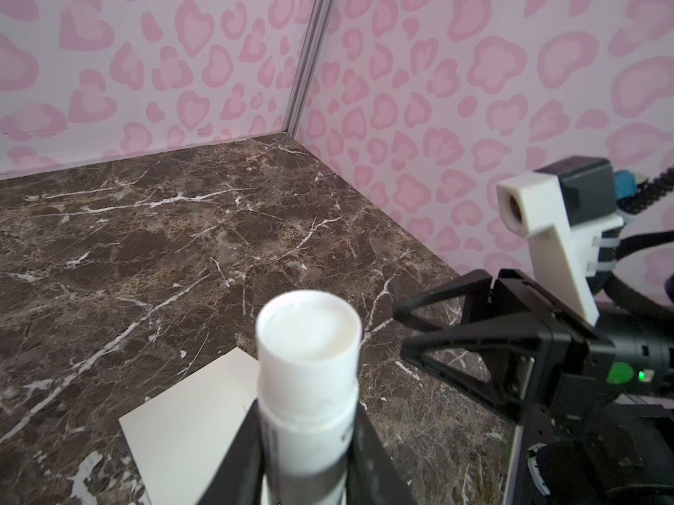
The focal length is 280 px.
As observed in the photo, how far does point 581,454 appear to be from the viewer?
342 mm

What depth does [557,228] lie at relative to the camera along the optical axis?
0.179 m

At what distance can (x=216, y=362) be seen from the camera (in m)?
0.308

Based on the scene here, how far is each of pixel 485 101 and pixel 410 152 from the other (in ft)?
0.514

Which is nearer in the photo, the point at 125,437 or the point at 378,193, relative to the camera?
the point at 125,437

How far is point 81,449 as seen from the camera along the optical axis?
0.217 meters

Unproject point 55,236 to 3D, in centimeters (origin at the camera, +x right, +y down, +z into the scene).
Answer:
(-35.6, -1.9, 31.8)

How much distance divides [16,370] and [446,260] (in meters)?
0.731

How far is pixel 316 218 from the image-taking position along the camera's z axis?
559 millimetres

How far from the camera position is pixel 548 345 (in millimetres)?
173

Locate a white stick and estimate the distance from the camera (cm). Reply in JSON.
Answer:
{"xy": [309, 349], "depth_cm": 5.8}

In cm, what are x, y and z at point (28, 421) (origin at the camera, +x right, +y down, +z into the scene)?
(-26.4, 13.5, 21.2)

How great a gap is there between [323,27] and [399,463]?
78.5 centimetres

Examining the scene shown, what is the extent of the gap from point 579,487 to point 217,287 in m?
0.465

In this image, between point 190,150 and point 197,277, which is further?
point 190,150

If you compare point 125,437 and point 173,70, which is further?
point 173,70

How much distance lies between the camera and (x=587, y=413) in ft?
0.593

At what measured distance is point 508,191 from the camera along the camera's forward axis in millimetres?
190
